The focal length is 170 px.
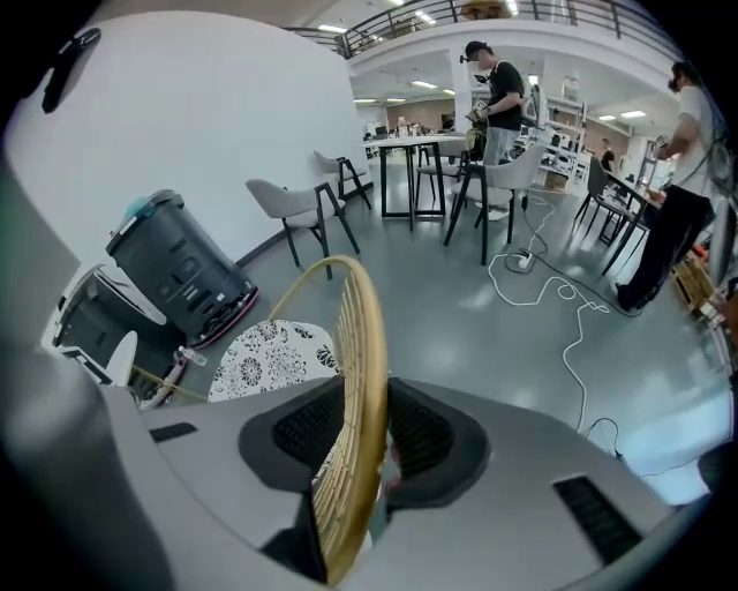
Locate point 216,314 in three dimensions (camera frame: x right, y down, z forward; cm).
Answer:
(-108.7, 14.4, 99.4)

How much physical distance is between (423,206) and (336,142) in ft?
4.329

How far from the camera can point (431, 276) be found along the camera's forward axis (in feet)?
3.485

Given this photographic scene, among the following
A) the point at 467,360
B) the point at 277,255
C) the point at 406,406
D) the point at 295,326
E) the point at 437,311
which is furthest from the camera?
the point at 277,255

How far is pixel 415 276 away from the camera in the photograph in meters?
1.086

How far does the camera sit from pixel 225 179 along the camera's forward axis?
1128 millimetres

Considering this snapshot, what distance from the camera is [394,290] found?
104.6 cm

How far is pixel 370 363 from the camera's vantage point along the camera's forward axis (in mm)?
102

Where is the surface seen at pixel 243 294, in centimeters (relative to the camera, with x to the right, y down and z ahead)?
(-92.3, 0.5, 111.6)

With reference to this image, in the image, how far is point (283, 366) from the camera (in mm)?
350

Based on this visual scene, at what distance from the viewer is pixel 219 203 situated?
1.189 m

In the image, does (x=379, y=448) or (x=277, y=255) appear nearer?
(x=379, y=448)

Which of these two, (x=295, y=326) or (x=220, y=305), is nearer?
(x=295, y=326)

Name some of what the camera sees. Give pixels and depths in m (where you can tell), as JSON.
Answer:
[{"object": "dark grey machine", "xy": [173, 271]}, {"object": "round black-and-white floral seat", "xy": [271, 358], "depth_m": 0.367}]

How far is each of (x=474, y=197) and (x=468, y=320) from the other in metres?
0.717

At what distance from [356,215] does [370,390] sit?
1946 millimetres

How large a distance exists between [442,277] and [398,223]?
2.537 ft

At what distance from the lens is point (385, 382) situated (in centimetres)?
9.8
